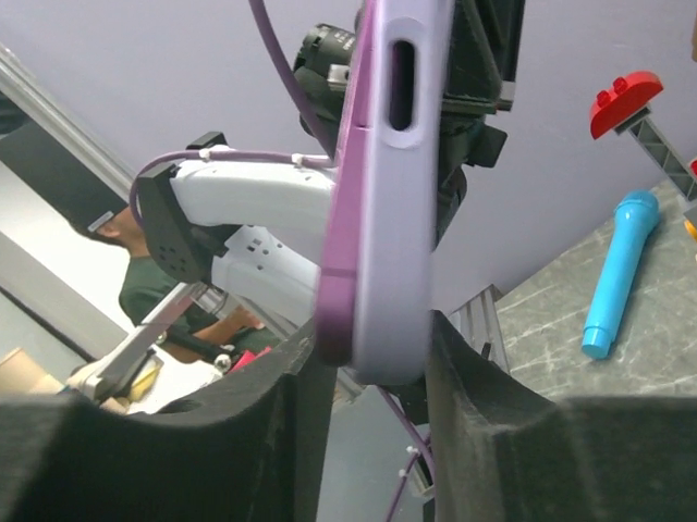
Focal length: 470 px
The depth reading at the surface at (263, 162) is 39.1 cm.
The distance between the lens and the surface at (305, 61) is 28.9 cm.
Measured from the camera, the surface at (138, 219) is 45.5 cm away.
